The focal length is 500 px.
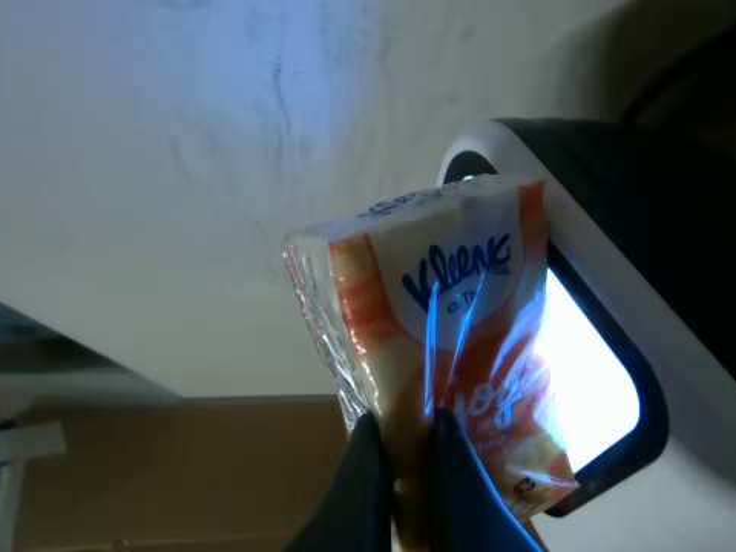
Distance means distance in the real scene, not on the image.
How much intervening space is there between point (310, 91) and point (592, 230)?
0.405 ft

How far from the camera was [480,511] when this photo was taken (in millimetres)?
59

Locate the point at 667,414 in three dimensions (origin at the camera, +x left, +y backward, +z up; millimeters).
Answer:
(-55, -87, -25)

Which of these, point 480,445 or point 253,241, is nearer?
point 480,445

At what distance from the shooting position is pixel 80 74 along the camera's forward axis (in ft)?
0.59

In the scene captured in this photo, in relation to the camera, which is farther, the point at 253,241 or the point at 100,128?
the point at 253,241

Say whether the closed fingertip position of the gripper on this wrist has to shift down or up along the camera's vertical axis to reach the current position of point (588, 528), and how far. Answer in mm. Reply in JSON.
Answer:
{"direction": "down", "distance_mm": 24}

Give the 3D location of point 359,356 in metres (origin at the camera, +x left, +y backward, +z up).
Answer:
(0.001, -0.085, -0.014)

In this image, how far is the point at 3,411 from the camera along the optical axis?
2.921 ft

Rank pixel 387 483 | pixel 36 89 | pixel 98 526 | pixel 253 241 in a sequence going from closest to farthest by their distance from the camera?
pixel 387 483 → pixel 36 89 → pixel 253 241 → pixel 98 526

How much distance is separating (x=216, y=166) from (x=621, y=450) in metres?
0.20

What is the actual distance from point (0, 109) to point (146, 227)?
0.09 metres

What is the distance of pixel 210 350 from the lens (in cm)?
56.0

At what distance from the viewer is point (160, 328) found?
0.47 metres

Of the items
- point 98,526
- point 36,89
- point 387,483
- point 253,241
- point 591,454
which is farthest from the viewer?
point 98,526

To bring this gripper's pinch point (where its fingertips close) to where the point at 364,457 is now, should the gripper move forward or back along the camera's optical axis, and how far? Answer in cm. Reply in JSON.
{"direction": "back", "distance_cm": 2.0}

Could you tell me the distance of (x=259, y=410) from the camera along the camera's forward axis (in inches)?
35.96

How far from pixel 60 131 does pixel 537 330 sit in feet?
0.67

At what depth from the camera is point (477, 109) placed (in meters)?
0.19

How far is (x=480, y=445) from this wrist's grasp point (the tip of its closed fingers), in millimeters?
18

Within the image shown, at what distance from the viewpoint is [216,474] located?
0.87 meters

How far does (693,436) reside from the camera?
84mm

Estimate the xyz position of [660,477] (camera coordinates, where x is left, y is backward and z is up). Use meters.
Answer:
(-0.055, -0.090, -0.038)

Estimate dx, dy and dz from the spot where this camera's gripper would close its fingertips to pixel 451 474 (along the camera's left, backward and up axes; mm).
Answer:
(-6, 26, 7)

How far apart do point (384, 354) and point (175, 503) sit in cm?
91.1

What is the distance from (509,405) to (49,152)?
0.725ft

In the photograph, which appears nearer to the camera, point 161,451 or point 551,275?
point 551,275
